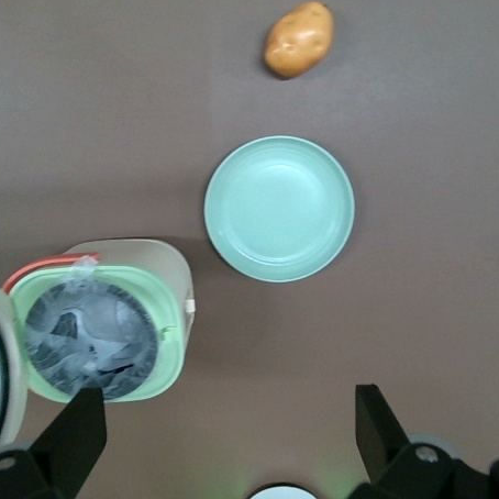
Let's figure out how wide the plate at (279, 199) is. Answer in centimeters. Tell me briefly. The plate at (279, 199) has a width of 20.1 cm.
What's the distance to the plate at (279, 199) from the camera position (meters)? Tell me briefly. The distance from the camera to the plate at (279, 199) is 0.581 m.
